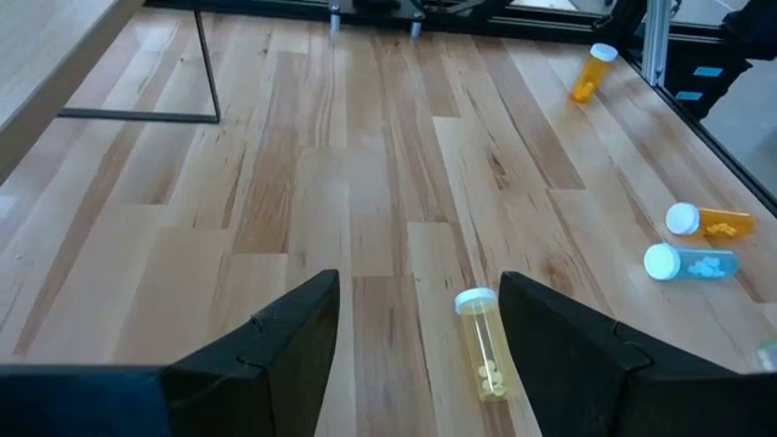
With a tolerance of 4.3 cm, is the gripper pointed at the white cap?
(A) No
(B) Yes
A
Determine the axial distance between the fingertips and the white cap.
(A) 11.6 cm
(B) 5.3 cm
A
